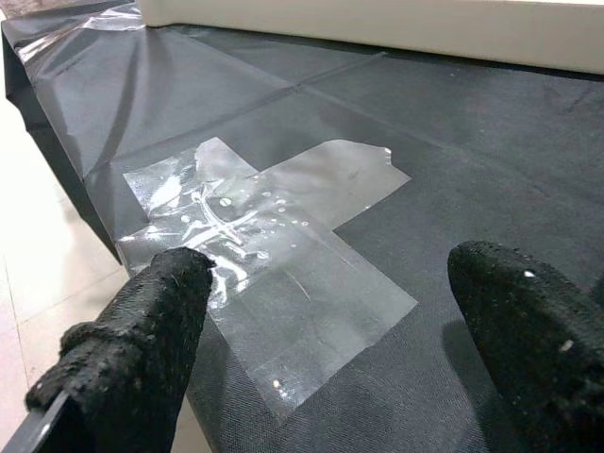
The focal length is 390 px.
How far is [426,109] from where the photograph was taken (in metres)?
0.209

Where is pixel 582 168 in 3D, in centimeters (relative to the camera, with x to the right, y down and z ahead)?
(11.3, -2.4, 15.6)

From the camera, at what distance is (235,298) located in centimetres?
12.9

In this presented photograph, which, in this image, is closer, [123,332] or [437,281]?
[123,332]

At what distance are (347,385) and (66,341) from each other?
0.226ft

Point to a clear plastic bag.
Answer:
(275, 264)

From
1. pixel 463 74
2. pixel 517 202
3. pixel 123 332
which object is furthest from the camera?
pixel 463 74

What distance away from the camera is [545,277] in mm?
71

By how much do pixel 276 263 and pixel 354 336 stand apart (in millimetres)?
40

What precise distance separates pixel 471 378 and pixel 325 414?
0.128ft

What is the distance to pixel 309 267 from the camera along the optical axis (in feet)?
0.442

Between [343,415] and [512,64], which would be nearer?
[343,415]

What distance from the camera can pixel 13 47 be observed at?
1.421 ft

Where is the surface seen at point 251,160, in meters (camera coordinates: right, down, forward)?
(-0.028, -0.033, 0.192)

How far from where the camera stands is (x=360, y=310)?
119mm

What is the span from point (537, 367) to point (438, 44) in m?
0.250

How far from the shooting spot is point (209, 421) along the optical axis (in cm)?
10.2

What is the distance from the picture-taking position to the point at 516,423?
7.5 cm
